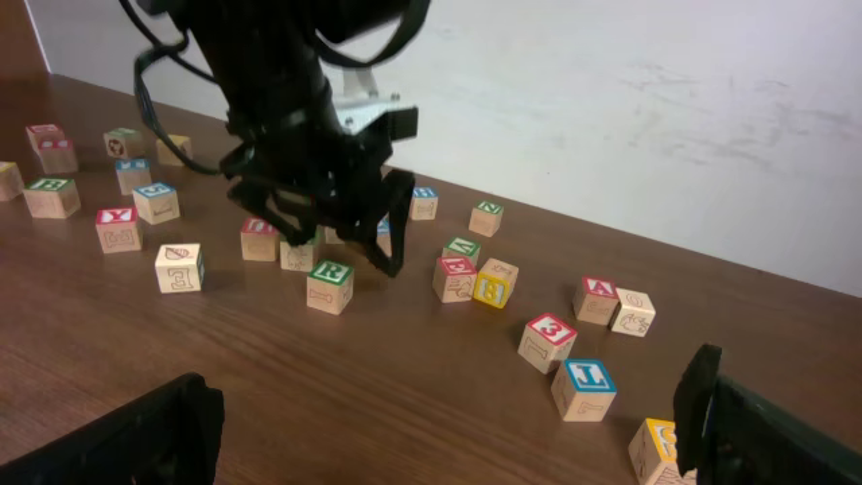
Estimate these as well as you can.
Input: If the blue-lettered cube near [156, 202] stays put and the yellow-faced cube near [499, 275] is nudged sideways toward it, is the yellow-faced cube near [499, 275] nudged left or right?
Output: Left
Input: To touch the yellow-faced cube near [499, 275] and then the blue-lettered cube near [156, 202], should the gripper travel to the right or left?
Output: Left
